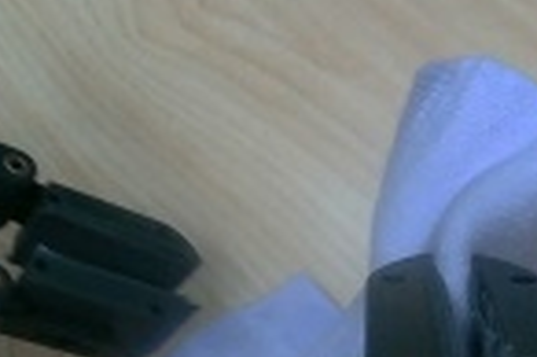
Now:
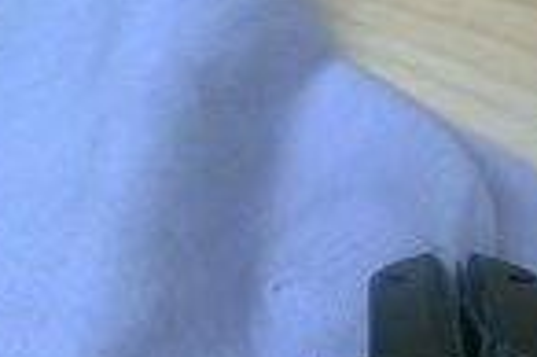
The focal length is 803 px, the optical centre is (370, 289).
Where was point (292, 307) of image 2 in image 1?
out of view
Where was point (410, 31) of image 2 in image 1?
out of view
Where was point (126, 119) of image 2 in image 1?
out of view
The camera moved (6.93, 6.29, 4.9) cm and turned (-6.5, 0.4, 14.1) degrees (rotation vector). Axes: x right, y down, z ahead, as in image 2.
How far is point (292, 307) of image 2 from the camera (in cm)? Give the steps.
In image 1: out of view, so can't triangulate
Depth ≈ 11.3 cm
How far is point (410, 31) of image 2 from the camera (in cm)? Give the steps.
In image 1: out of view, so can't triangulate
Depth ≈ 14.9 cm
